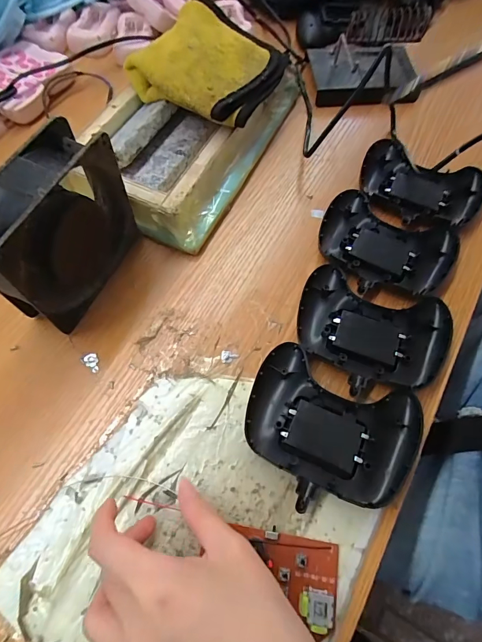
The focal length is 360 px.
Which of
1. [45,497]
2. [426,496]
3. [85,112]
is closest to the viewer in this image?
[45,497]

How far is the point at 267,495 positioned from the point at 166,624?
10.8 cm

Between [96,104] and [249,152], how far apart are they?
20.4cm

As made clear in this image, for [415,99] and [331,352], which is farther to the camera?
[415,99]

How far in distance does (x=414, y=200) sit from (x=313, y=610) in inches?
14.10

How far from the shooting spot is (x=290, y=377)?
290mm

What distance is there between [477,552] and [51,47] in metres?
0.741

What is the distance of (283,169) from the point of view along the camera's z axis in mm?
402

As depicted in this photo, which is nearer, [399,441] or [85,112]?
[399,441]

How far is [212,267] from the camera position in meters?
0.343

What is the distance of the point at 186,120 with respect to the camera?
1.259 feet

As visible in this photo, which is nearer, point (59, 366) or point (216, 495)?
point (216, 495)

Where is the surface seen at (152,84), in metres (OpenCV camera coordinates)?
(-0.088, -0.234, 0.357)

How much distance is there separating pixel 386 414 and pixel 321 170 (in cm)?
26.9

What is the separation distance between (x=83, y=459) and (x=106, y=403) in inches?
1.71

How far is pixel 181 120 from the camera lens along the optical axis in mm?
386

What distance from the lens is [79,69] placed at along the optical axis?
1.447 ft

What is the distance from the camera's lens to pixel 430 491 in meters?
0.377

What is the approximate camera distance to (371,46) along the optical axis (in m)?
0.462

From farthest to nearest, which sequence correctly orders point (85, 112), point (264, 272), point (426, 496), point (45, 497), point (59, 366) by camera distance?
1. point (85, 112)
2. point (426, 496)
3. point (264, 272)
4. point (59, 366)
5. point (45, 497)

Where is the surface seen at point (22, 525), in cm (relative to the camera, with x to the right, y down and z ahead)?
(-15.1, 14.2, 25.1)

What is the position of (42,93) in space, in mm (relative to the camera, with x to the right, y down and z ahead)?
(-230, -264, 420)

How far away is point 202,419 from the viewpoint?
28.1 cm
